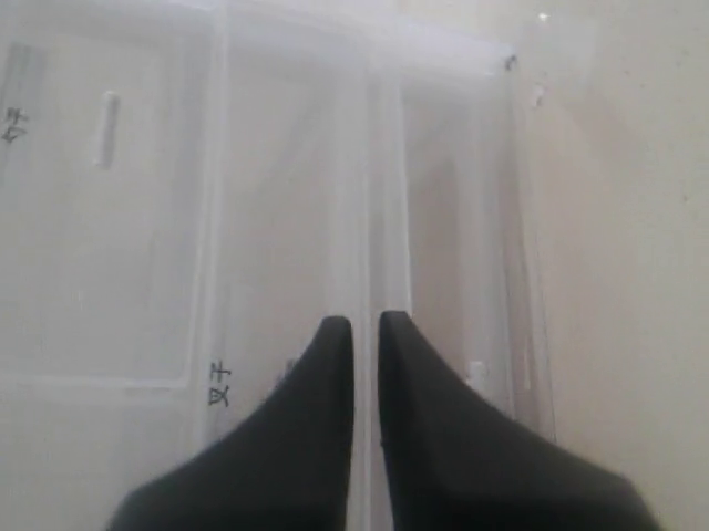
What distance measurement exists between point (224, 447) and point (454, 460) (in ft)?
0.092

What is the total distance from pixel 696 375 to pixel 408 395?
0.127 metres

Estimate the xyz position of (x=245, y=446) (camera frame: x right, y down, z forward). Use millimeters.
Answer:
(-13, 26, 69)

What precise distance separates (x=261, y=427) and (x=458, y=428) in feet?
0.087

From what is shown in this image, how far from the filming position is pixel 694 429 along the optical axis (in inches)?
6.55

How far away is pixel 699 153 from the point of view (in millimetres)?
178

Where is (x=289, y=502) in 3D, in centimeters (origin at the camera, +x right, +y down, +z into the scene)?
(-0.6, 2.5, 5.3)

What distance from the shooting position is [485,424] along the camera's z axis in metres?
0.075

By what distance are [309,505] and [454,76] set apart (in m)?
0.274

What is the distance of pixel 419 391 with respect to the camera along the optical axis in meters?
0.084

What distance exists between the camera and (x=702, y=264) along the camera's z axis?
0.171m

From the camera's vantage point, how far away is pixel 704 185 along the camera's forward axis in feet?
0.574

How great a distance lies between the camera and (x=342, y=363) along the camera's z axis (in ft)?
0.325

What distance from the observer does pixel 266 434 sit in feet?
0.236

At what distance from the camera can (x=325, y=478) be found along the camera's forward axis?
0.061m

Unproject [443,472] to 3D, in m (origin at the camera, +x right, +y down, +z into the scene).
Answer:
(0.010, 0.026, 0.061)
